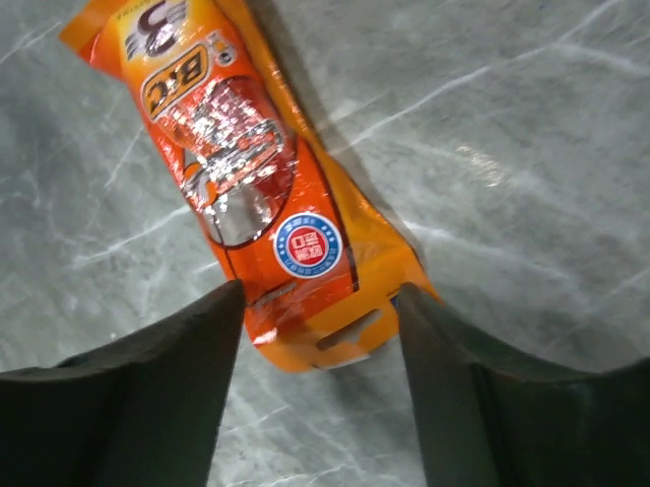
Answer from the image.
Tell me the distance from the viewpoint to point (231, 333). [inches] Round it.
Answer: 5 inches
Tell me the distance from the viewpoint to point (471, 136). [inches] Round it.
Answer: 6 inches
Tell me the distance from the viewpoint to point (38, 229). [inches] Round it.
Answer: 9 inches
